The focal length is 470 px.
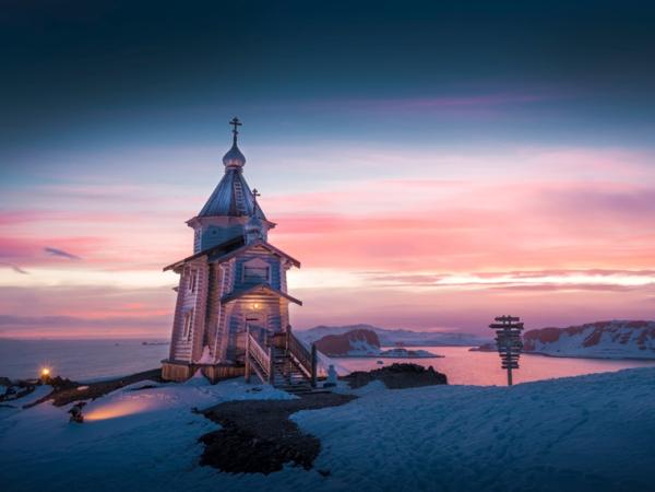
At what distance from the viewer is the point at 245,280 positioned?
29.6 m

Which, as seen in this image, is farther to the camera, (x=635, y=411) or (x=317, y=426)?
(x=317, y=426)

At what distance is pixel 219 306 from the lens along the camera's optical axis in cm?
2858

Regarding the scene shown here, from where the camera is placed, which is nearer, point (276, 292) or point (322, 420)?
point (322, 420)

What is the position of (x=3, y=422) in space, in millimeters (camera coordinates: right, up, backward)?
(-15761, -8585, -22844)

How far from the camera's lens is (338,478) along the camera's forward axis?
32.2 ft

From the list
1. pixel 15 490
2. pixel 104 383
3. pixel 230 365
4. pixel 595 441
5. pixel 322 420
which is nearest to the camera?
pixel 595 441

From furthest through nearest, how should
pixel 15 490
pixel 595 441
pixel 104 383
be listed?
1. pixel 104 383
2. pixel 15 490
3. pixel 595 441

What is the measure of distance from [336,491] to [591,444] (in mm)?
5009

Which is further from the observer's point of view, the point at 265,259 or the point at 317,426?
the point at 265,259

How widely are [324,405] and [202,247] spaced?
19617 millimetres

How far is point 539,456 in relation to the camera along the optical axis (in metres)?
9.09

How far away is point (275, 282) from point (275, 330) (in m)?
3.15

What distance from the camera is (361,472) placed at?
9.95 metres

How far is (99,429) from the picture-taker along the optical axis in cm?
1666

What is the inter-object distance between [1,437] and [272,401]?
1068 cm

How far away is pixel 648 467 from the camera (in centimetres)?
789

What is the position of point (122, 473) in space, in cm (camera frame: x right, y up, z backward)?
(-518, -576, -1188)

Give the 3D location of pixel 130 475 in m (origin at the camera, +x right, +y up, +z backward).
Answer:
(-4.94, -5.73, -11.76)

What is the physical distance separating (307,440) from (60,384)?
34.2 metres

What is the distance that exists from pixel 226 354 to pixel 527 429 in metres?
20.6

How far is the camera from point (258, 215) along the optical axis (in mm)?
34250

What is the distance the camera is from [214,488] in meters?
10.4
